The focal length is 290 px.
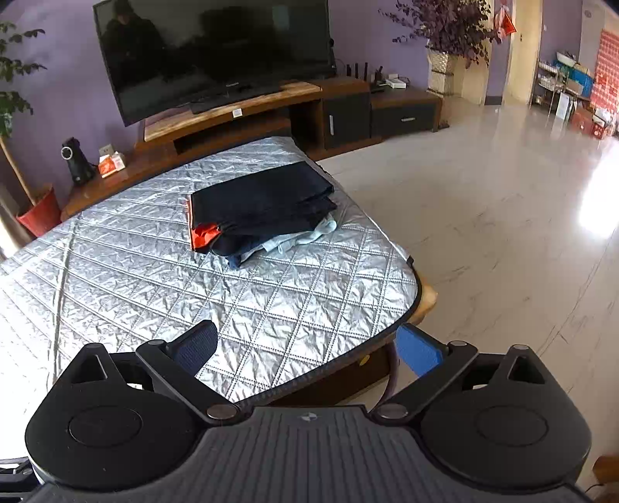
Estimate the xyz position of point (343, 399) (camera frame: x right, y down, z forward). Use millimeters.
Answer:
(69, 289, 540)

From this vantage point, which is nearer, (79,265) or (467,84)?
(79,265)

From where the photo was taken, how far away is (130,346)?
1.129 feet

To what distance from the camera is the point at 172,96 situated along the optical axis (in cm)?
96.8

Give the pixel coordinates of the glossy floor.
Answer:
(598, 211)

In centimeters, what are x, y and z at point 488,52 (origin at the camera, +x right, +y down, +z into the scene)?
(157.3, -182.2, 166.0)

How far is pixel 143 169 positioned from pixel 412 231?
43.08 inches

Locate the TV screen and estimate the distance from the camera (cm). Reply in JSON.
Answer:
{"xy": [217, 50], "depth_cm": 92.8}

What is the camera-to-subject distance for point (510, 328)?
0.707 meters

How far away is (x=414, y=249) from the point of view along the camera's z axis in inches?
37.39

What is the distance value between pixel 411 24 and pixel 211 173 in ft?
5.621

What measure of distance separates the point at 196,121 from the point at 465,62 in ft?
5.564

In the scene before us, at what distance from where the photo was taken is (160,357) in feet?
0.256

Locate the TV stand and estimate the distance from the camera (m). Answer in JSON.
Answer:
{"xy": [240, 112], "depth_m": 1.036}

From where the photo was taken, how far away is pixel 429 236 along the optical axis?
984mm

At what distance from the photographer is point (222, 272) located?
43.1 cm

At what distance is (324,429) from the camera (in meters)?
0.051

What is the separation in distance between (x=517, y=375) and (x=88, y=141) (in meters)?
1.688

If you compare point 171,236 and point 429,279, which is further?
point 429,279

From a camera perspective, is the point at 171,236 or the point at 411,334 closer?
the point at 411,334
